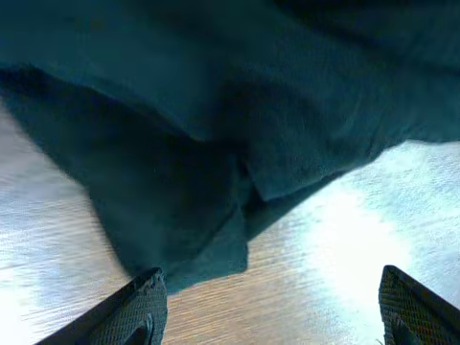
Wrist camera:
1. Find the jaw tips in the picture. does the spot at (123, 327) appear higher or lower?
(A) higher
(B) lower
(B)
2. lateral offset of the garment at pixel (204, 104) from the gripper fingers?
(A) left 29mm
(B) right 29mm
(A)
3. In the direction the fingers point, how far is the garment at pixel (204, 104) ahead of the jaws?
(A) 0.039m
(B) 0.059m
(B)
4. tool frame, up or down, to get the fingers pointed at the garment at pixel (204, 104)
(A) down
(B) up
(B)
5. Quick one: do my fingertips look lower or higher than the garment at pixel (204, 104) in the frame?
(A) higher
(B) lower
(B)
